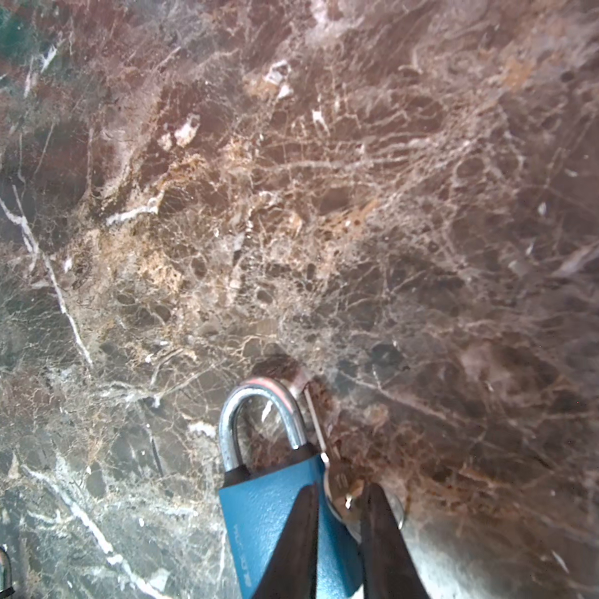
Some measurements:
Question: how far are the fingertips from the small silver key at <340, 495>? Reply in plain English.
Answer: It's 1.8 cm.

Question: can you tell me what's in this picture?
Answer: a blue padlock with a silver shackle lies on a brown veined marble-look surface, with some small metal pieces beside it and dark gripper fingers over it.

Question: Looking through the gripper camera, what's the vertical distance between the gripper's aim line and the blue padlock at <272, 513>? Reply in plain English.
Answer: Target offset 1.6 cm down.

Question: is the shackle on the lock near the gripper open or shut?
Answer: it looks shut, with both ends going into the body.

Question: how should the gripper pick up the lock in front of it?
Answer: close the fingers on opposite sides of its solid body and lift it gently, keeping clear of the metal bits beside it.

Question: How far from the camera would you say the blue padlock at <272, 513> is? Reply in plain English.
Answer: That's 10.9 cm.

